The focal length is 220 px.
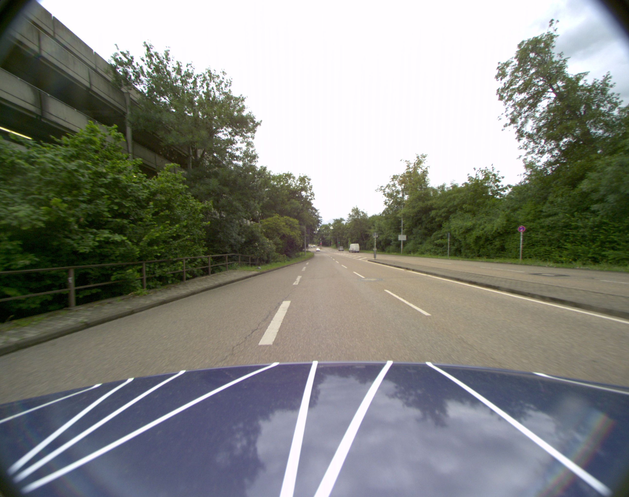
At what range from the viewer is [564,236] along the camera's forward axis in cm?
1375

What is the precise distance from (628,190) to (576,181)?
5757mm

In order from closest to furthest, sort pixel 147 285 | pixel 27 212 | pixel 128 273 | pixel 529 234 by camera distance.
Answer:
1. pixel 27 212
2. pixel 128 273
3. pixel 147 285
4. pixel 529 234

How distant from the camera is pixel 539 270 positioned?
12.7 metres

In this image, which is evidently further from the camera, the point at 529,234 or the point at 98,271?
the point at 529,234

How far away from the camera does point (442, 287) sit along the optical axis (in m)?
8.56

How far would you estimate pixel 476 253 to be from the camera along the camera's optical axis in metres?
21.8

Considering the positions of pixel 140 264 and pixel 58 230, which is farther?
pixel 140 264

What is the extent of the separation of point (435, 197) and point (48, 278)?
37459 mm

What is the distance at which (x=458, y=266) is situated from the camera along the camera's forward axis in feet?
50.9

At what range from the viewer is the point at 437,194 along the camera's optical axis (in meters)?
32.5

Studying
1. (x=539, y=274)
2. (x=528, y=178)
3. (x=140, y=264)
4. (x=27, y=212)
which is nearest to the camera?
(x=27, y=212)

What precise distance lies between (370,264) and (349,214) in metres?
53.9

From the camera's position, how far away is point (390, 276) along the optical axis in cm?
1178

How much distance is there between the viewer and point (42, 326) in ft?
14.8

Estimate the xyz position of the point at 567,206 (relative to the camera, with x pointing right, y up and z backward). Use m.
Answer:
(15.46, 2.72, -13.56)

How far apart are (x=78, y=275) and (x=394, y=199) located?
41.1 meters

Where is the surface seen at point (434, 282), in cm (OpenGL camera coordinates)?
(521, -137, -974)

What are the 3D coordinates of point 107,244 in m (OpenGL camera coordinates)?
(-5.46, 0.18, -5.80)

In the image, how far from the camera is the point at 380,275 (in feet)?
40.3

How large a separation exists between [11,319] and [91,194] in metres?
3.44

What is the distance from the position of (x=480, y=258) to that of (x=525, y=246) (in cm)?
635

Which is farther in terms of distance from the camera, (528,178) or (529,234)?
(528,178)
